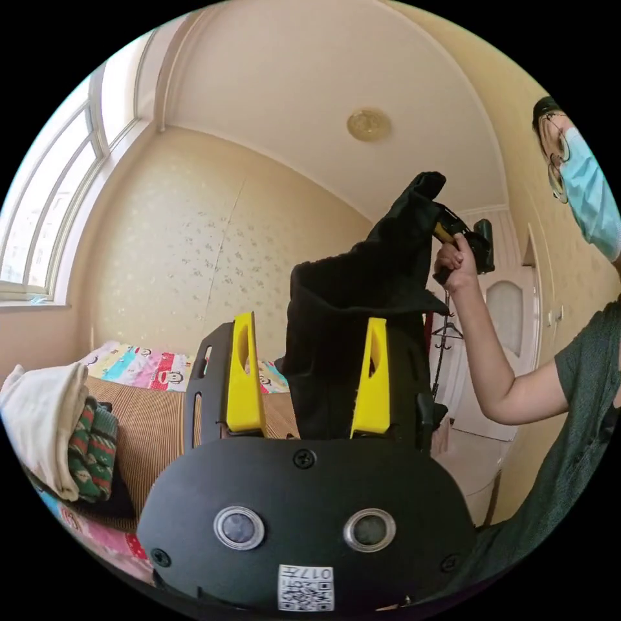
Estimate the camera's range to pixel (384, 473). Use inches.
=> 1.6
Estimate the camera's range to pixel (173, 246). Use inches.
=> 57.0
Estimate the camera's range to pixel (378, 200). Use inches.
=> 98.9
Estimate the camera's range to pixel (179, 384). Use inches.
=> 38.0
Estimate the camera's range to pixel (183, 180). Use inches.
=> 55.1
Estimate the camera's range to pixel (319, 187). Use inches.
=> 95.2
